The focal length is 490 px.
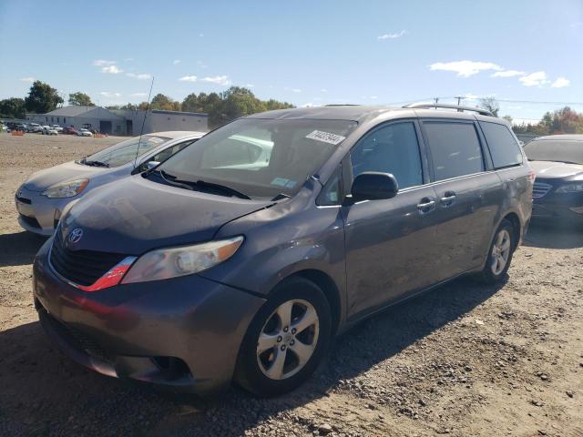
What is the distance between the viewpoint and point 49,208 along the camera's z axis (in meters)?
5.66

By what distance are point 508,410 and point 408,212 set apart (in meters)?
1.45

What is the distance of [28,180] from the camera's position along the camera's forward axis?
6184 mm

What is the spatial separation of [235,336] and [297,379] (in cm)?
65

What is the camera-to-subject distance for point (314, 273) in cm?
303

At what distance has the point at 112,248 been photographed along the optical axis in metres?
2.65

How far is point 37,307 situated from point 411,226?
8.59 ft

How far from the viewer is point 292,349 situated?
9.70 ft

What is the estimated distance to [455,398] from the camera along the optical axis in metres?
3.08

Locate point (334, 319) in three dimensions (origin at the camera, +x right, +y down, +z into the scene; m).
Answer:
(0.29, 0.66, 3.24)

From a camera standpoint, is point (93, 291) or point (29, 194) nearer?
point (93, 291)

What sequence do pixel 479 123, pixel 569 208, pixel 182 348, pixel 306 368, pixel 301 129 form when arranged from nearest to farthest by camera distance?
1. pixel 182 348
2. pixel 306 368
3. pixel 301 129
4. pixel 479 123
5. pixel 569 208

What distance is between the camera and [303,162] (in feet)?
11.0

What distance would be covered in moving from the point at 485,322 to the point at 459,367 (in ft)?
3.25

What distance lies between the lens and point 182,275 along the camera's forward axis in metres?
2.52

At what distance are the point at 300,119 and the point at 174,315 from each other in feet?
6.81

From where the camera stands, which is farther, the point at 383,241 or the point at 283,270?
the point at 383,241

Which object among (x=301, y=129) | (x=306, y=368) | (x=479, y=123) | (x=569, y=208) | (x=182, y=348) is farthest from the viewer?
(x=569, y=208)

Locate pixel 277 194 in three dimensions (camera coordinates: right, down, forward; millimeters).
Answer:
(-89, -152, 3102)

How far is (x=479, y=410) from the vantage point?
2965 millimetres

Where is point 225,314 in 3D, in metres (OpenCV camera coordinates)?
(-0.34, 0.49, 2.53)

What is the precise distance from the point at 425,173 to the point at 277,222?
5.54 feet

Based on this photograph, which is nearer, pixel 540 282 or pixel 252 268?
pixel 252 268
